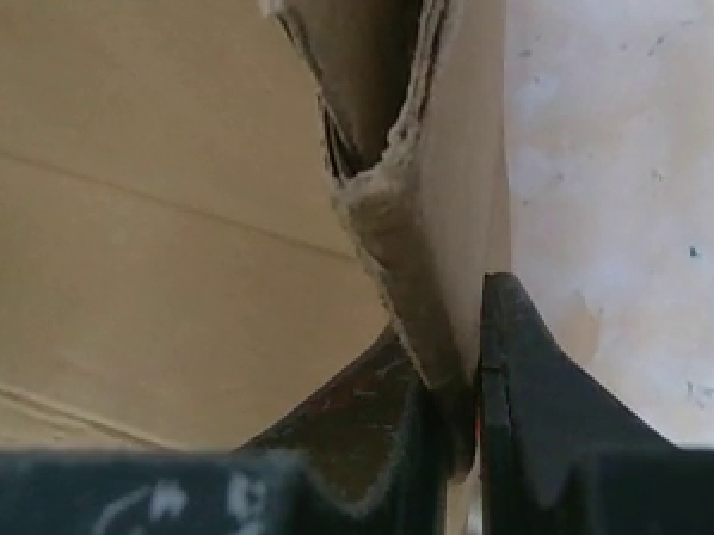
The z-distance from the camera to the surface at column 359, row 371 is 10.4 centimetres.
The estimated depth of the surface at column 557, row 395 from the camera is 9.4 centimetres.
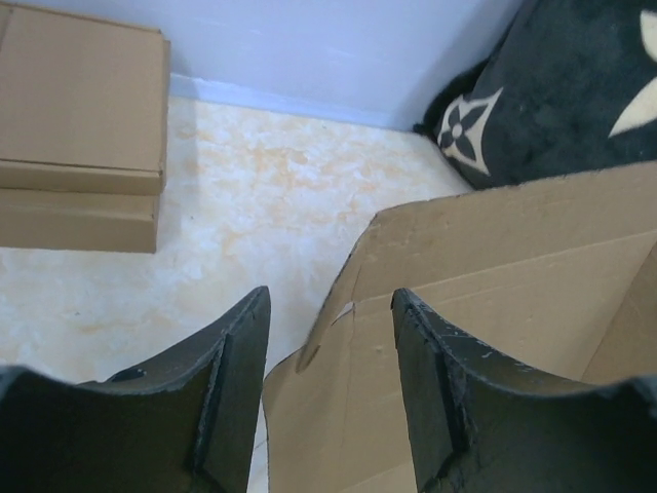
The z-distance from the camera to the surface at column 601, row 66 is 44.3 centimetres.
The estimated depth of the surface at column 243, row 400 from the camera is 10.8 centimetres.
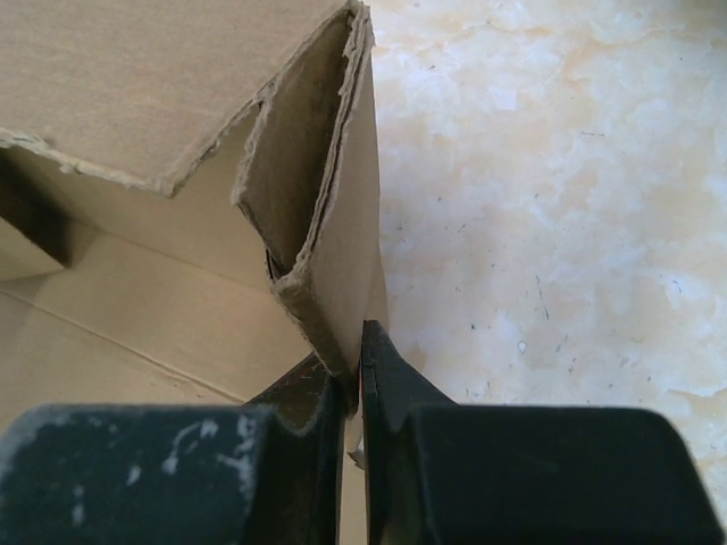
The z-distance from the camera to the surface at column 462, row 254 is 24.5 centimetres.
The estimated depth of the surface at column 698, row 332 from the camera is 21.5 centimetres.
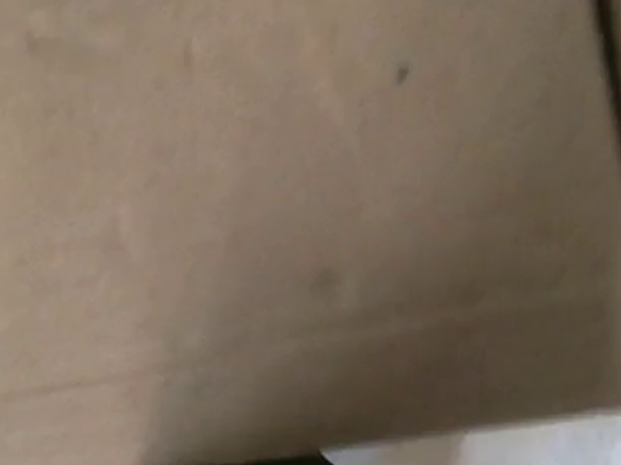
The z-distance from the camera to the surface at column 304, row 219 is 10.0 centimetres.
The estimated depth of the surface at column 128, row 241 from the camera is 10.2 centimetres.
